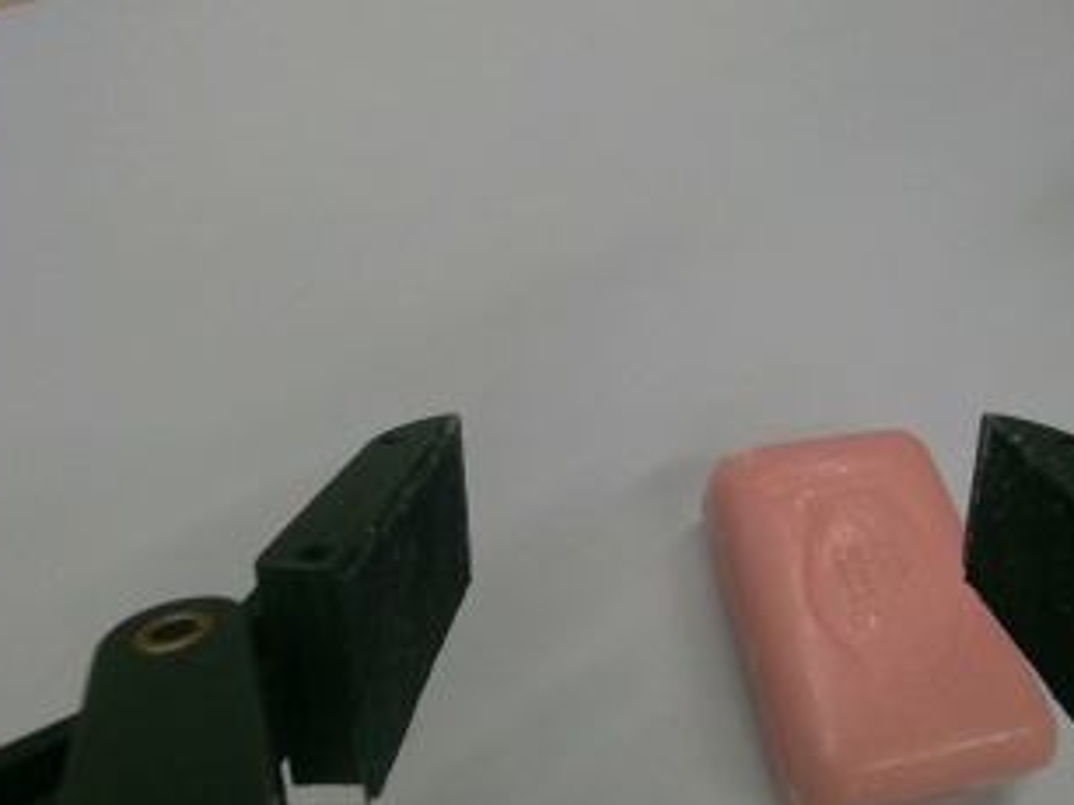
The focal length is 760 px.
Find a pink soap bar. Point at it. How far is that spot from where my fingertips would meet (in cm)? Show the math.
Where the fingertips would meet: pixel (701, 470), depth ≈ 11.4 cm
Pink soap bar: pixel (907, 719), depth ≈ 14.2 cm
Ahead = object depth - fingertip depth = 14.2 - 11.4 = 2.8 cm
Right of the fingertips ≈ 4.1 cm
Down from the fingertips ≈ 4.9 cm
Straight-line distance = √(ahead² + right² + down²) = √(2.8² + 4.1² + 4.9²) = 7.0 cm
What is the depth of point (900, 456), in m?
0.175
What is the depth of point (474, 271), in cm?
23.5
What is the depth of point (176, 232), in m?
0.235
